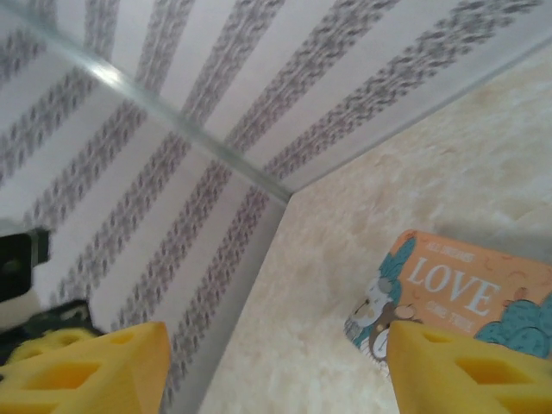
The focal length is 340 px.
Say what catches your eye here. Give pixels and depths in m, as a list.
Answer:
- orange box (470, 289): 0.255 m

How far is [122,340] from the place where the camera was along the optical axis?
0.078 meters

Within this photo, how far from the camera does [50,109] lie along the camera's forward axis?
0.780m

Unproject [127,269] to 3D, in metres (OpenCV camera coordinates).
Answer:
(-0.342, 0.135, 0.775)

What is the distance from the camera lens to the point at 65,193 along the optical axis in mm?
753

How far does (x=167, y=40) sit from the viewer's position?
2.389 ft

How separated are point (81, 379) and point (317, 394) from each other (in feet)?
1.402

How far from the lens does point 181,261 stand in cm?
84.0

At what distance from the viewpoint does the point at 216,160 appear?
963 millimetres

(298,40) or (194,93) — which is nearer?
(298,40)

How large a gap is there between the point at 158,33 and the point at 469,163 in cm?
66.2

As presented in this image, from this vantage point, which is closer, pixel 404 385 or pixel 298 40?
pixel 404 385

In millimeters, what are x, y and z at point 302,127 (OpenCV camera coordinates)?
(61, -194, 791)

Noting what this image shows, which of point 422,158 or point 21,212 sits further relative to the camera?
point 21,212

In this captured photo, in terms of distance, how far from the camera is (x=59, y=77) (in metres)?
0.808

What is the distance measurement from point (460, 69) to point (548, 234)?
0.350 meters

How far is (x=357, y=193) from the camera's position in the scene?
25.49 inches

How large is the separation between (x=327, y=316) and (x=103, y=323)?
0.502 metres
